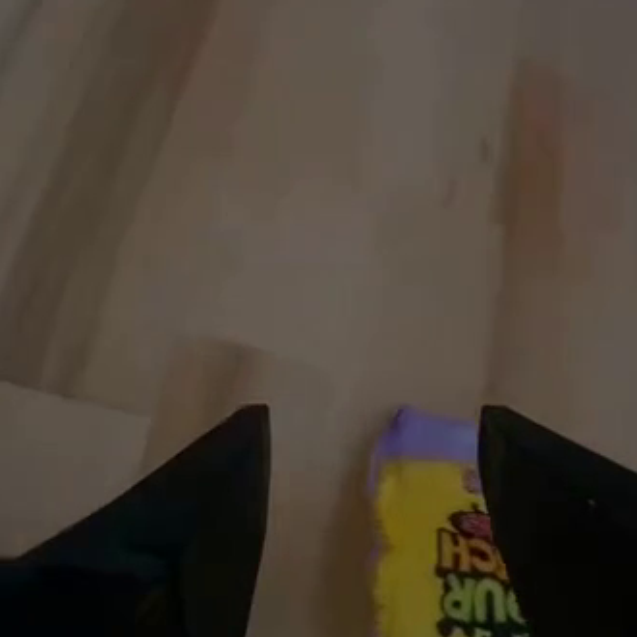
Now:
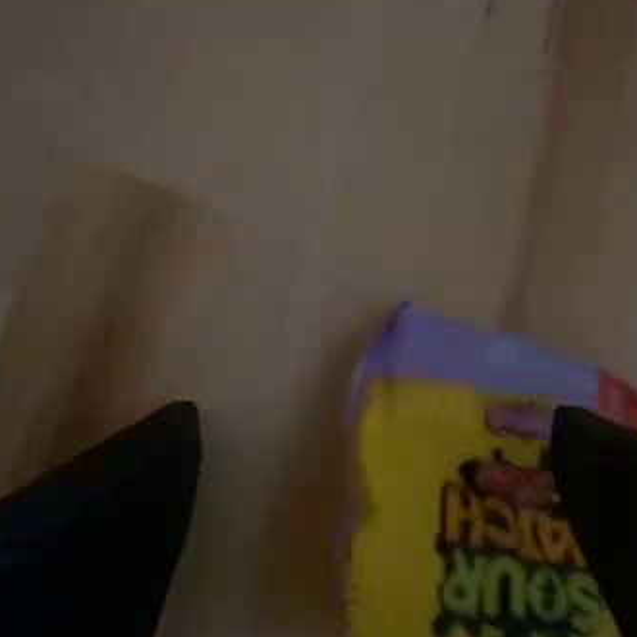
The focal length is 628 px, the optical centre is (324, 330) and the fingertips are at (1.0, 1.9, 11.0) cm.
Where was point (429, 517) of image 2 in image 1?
[429, 552]
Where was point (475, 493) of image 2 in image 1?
[462, 535]
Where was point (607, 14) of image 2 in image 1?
[538, 186]
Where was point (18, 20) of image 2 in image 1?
[149, 248]
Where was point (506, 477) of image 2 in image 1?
[483, 524]
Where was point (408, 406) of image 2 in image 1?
[410, 476]
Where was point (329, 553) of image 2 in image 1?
[366, 586]
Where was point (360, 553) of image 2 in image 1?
[382, 575]
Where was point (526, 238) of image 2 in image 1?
[493, 351]
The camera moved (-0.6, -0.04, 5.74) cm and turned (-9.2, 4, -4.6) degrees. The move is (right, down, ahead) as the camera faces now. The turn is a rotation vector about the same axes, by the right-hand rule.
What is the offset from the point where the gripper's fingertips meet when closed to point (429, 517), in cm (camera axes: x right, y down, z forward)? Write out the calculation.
Match in image 1: (429, 552)
Lens distortion: small
Corrected for the turn = (429, 552) rotated by (9.2, -4, 4.6) degrees = (368, 448)
Parallax in y = 448 - 517 = -69 px
Pixels from centre = 448 - 330 = 118 px
Depth = (focal length * move down - pixels from centre * move ahead) / parallax = (628 * (-0.04) - 118 * 5.74) / (-69) = (-25.12 - 677.32) / (-69) = -702.44 / (-69) = 10.2 cm
Right of the camera = (x - centre x) * depth / focal length = (429 - 324) * 10.2 / 628 = 1.7 cm
Down from the camera = (y - centre y) * depth / focal length = (517 - 330) * 10.2 / 628 = 3.0 cm
Offset = (right, down, depth) - fingertips = (1.7, 3.0, 10.2) - (1.0, 1.9, 11.0) = (0.7, 1.1, -0.8) cm
Between the fingers? yes
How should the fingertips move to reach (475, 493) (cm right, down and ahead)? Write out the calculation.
Match in image 1: (462, 535)
Lens distortion: small
Corrected for the turn = (462, 535) rotated by (9.2, -4, 4.6) degrees = (400, 434)
Parallax in x = 400 - 475 = -75 px
Pixels from centre = 400 - 324 = 76 px
Depth = (focal length * move right - pixels from centre * move ahead) / parallax = (628 * (-0.6) - 76 * 5.74) / (-75) = (-376.8 - 436.24) / (-75) = -813.04 / (-75) = 10.8 cm
Right of the camera = (x - centre x) * depth / focal length = (475 - 324) * 10.8 / 628 = 2.6 cm
Down from the camera = (y - centre y) * depth / focal length = (493 - 330) * 10.8 / 628 = 2.8 cm
Offset = (right, down, depth) - fingertips = (2.6, 2.8, 10.8) - (1.0, 1.9, 11.0) = (1.6, 0.9, -0.2) cm
Between the fingers? yes
